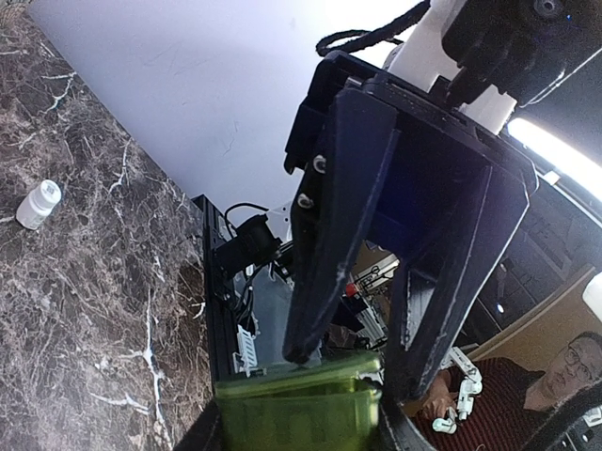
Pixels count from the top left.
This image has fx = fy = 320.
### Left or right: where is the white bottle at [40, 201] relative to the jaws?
Left

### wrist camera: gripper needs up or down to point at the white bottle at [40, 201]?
Up

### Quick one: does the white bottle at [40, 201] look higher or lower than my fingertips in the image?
Higher

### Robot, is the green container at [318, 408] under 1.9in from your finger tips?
Yes

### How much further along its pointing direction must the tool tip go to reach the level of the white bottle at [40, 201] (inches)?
About 6.2in

